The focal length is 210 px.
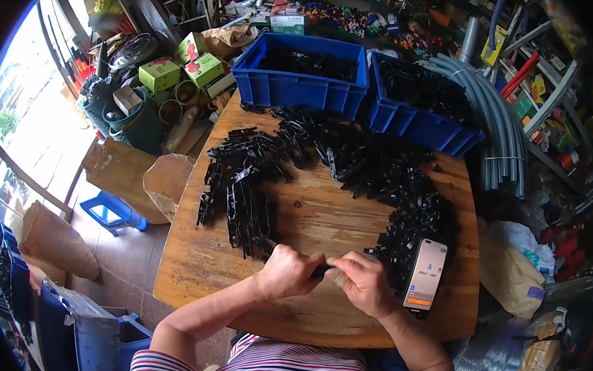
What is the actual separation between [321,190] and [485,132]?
0.680 meters

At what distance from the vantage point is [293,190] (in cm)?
44.9

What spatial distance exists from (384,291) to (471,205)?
0.424 metres

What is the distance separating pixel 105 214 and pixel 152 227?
40.5 centimetres

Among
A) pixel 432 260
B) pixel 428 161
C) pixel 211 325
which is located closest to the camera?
pixel 211 325

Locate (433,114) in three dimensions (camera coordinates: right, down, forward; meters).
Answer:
(0.327, -0.175, 0.418)

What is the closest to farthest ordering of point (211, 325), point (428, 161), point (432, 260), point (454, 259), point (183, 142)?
point (211, 325), point (432, 260), point (454, 259), point (428, 161), point (183, 142)

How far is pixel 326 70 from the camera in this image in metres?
0.562

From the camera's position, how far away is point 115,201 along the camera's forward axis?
2.944 feet

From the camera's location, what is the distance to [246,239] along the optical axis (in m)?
0.383

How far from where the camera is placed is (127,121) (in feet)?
2.810

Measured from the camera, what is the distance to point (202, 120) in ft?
4.176

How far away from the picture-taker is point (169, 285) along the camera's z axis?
1.109ft

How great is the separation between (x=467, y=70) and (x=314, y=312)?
1.041 m

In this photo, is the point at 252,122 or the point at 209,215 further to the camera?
the point at 252,122

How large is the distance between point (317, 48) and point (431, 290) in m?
0.741

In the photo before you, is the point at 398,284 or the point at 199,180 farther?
the point at 199,180

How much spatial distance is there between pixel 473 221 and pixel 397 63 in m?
0.484

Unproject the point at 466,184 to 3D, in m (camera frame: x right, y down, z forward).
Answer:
(0.490, -0.011, 0.475)

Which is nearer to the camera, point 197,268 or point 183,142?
point 197,268

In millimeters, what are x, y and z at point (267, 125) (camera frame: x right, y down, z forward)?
(-74, -155, 532)

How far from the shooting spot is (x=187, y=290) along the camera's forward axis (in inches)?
13.32

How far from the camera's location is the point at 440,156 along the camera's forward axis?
20.34 inches
